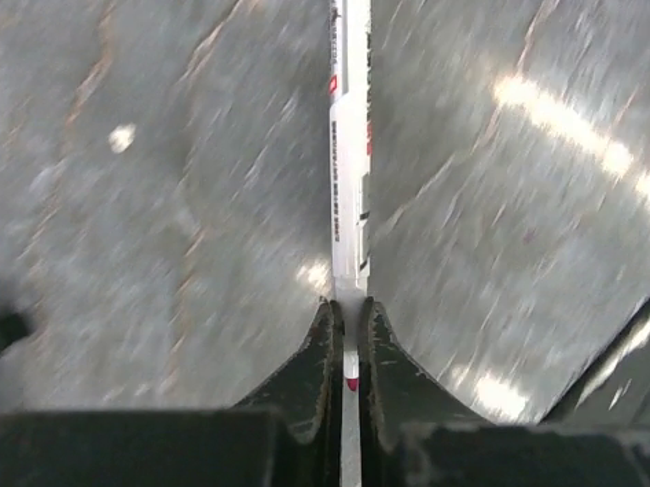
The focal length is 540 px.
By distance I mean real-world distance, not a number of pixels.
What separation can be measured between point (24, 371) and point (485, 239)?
6.15 inches

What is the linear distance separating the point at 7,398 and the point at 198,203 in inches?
3.91

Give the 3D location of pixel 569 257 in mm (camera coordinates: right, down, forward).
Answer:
(68, 4, 146)

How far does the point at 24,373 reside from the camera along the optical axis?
0.609 feet

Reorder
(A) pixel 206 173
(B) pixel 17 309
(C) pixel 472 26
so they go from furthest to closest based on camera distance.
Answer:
(B) pixel 17 309
(A) pixel 206 173
(C) pixel 472 26

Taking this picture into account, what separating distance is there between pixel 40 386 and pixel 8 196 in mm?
64

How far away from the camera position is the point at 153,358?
0.176 meters

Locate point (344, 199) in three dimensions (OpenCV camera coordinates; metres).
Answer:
(0.005, -0.011, 0.138)

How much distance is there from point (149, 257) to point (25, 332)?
5.1 centimetres

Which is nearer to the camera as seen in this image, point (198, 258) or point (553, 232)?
point (553, 232)

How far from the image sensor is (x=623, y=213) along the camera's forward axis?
0.141 meters

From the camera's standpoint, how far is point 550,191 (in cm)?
14.3

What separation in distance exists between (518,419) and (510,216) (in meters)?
0.062

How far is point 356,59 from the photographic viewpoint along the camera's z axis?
132mm

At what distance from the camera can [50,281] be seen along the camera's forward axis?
0.177 meters

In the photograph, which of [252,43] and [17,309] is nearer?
[252,43]

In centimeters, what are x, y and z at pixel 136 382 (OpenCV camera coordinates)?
(-6.1, 4.5, 17.9)

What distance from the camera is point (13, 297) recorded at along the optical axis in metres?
0.180

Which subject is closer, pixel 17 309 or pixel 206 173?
pixel 206 173

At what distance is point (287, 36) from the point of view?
14.8 centimetres

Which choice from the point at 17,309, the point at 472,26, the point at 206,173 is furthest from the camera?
the point at 17,309

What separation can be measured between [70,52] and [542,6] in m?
0.132

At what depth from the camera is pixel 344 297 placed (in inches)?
5.60
